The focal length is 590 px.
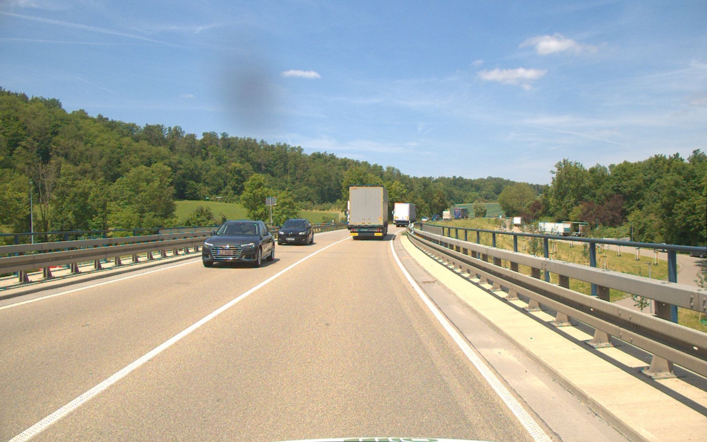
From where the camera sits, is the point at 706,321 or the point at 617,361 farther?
the point at 706,321

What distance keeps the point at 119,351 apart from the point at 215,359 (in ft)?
4.30

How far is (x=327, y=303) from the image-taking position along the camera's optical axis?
11.1m

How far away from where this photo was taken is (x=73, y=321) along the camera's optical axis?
29.1ft

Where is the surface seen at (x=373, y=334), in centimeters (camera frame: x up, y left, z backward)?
(-152, -19, -809)

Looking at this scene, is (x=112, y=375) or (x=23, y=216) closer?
(x=112, y=375)

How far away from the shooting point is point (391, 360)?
664cm

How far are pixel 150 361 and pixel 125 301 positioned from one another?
5133mm

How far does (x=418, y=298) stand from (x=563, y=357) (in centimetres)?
569

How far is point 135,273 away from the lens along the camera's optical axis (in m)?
16.4

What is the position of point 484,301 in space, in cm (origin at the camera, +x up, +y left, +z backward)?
(-145, -225, -1075)

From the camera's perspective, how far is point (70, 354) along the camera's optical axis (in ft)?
22.5

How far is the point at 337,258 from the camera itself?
935 inches

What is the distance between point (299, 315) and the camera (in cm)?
959

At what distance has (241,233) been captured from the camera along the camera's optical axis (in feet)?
71.7

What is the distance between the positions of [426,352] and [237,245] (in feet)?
43.4

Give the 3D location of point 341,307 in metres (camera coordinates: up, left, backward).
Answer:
(-1.53, 0.32, -10.55)

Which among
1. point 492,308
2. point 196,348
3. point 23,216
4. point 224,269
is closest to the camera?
point 196,348

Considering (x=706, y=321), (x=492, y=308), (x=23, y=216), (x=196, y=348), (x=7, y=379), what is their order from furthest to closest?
(x=706, y=321)
(x=23, y=216)
(x=492, y=308)
(x=196, y=348)
(x=7, y=379)

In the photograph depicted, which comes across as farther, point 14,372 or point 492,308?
point 492,308

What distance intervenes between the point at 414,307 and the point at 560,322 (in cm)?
310

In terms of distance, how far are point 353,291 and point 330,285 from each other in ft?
4.41

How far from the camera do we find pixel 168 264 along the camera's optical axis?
19909mm
